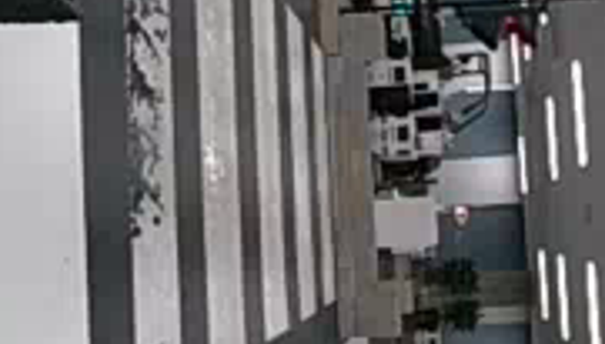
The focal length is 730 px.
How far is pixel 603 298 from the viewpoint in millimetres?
7684

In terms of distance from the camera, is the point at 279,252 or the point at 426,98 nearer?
the point at 279,252

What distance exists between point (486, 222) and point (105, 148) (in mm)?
11950

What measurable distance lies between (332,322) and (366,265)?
1.34 metres

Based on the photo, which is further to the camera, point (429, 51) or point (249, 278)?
point (429, 51)

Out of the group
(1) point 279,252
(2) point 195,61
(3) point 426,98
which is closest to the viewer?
(2) point 195,61

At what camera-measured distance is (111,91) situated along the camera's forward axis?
2416 mm

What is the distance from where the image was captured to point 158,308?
266.1 cm

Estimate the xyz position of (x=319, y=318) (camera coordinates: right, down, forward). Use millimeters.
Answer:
(135, 1142, 5613)

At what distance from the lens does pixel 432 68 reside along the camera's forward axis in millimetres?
10186

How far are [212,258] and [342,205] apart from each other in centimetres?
384.1

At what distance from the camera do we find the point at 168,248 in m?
2.79

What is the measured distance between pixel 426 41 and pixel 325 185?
4.34 metres

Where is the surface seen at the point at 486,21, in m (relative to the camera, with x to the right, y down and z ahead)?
(1.658, -1.353, 6.488)

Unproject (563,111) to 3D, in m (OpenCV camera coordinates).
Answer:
(3.381, -0.779, 9.268)

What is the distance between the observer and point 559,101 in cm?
957.7

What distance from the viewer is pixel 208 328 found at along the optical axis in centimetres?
315.6

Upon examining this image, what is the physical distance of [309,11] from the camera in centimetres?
601.9

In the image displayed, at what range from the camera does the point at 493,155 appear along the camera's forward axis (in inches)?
536.38

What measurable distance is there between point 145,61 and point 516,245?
11696 mm

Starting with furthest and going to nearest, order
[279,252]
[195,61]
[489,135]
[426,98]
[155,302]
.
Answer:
[489,135] > [426,98] > [279,252] > [195,61] > [155,302]

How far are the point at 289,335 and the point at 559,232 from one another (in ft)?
22.41

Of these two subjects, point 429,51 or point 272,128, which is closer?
point 272,128
